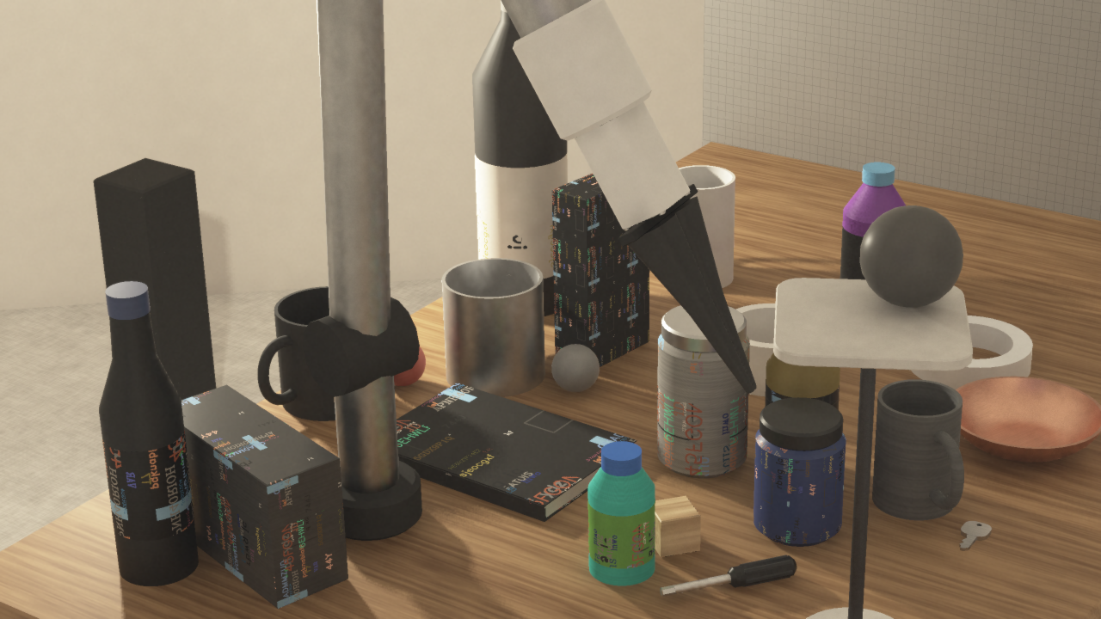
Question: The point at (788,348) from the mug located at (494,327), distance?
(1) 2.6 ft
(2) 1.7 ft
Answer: 2

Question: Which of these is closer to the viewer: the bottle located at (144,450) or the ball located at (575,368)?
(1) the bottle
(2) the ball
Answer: 1

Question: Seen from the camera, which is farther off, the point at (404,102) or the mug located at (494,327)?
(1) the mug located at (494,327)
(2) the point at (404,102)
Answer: 2

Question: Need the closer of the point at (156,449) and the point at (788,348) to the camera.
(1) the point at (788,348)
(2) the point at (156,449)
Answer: 1

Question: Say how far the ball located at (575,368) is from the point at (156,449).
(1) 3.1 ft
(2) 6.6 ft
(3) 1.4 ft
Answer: 3

